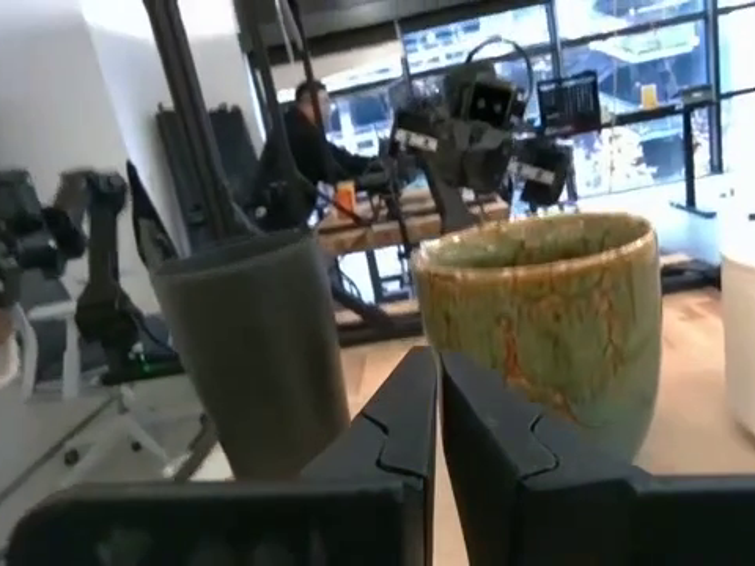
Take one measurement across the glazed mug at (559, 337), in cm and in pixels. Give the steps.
Physical size ≈ 8.7 cm
Endpoints: (428, 337), (659, 337)
Apparent size = 659 - 428 = 231 px
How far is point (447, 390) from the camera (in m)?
0.09
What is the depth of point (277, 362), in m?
0.22
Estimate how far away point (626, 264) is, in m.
0.18
